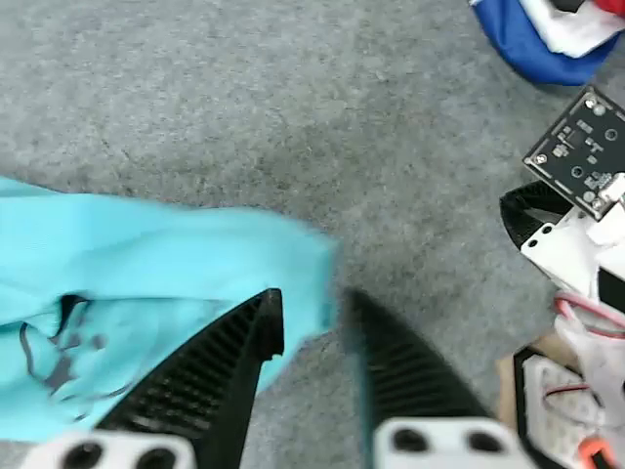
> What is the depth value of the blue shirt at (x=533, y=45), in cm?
30.6 centimetres
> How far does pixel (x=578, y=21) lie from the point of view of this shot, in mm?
284 millimetres
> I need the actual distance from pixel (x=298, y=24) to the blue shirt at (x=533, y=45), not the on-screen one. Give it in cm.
17.0 centimetres
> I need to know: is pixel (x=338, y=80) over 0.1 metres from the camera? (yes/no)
Yes
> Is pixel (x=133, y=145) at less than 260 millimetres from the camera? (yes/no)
No
